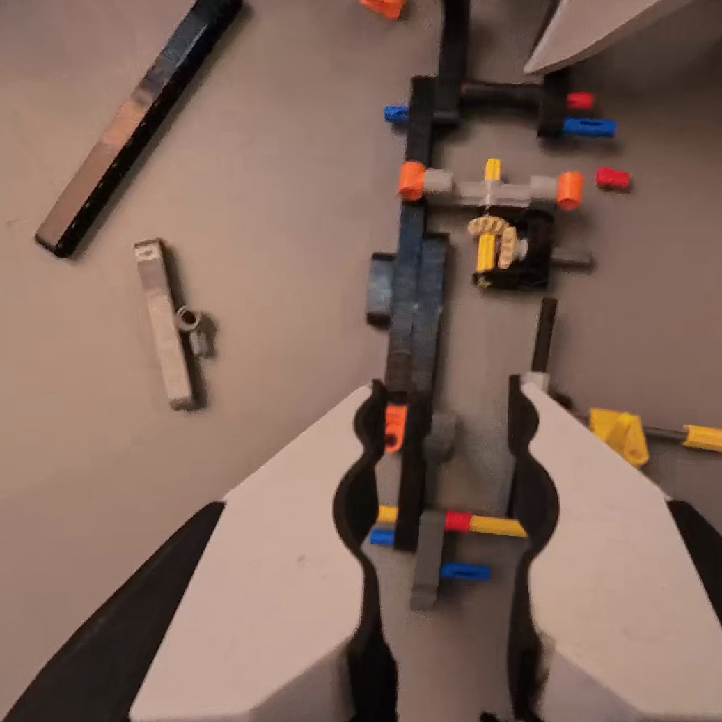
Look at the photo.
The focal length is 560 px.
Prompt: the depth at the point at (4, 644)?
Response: 19.6 cm

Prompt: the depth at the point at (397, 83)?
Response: 20.1 cm

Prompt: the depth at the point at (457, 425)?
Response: 18.2 cm

